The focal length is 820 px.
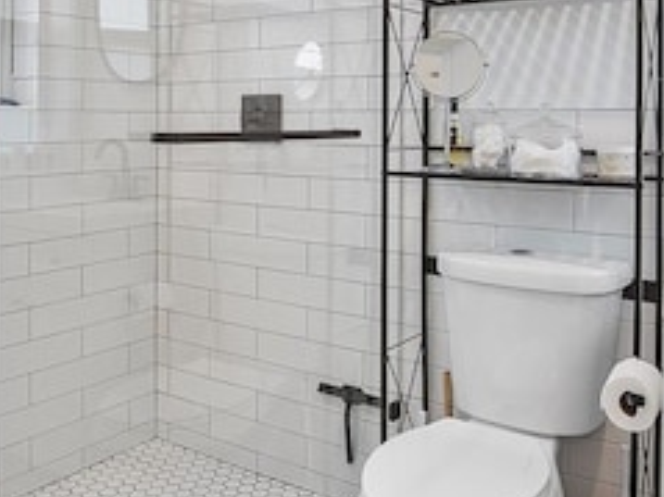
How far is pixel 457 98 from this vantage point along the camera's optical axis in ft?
7.55

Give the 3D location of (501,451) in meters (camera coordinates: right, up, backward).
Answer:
(0.38, -0.45, -1.99)

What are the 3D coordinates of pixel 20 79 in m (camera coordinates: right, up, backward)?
(-0.63, 0.34, -1.59)

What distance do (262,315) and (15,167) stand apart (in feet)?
3.00

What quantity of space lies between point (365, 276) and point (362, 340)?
19 cm

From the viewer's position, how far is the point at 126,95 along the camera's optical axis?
1775 millimetres

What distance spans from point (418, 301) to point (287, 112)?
70 centimetres

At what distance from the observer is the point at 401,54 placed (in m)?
2.38

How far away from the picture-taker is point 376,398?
2.48 metres

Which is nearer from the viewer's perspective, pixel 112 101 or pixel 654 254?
pixel 112 101

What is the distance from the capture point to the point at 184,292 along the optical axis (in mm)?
2104

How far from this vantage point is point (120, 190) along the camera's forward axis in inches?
72.0

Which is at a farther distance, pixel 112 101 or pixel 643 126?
pixel 643 126

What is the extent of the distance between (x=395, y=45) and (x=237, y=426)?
1.17 metres

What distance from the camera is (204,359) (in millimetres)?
2194

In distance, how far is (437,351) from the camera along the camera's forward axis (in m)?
2.49

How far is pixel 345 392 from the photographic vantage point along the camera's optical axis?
247cm

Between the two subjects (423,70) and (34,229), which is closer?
(34,229)

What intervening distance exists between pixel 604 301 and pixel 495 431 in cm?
40

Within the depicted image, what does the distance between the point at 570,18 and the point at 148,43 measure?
1.15 meters

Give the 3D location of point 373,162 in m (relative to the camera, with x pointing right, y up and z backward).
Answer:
(0.12, 0.26, -2.42)
